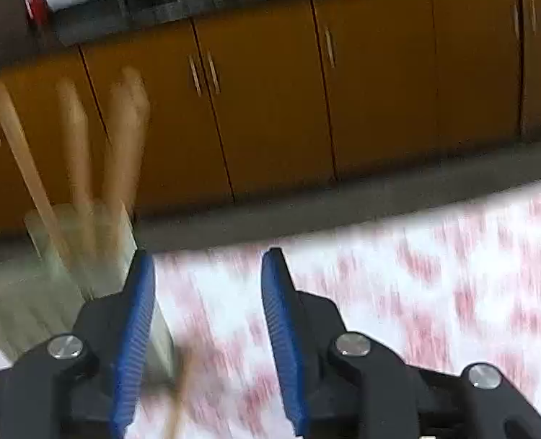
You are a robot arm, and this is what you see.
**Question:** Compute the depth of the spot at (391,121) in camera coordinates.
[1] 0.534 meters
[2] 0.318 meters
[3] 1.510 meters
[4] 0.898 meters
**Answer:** 3

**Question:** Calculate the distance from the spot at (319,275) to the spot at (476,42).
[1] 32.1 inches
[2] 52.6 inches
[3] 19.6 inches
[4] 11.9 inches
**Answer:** 2

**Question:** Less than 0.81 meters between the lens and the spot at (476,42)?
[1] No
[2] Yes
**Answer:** 1

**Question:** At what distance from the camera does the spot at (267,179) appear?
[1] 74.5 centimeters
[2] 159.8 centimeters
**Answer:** 2

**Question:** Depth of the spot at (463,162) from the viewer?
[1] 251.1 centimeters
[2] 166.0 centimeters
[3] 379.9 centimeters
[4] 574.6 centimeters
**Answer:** 2

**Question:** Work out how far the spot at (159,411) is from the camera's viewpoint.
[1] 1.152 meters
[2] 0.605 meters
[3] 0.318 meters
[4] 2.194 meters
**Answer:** 3

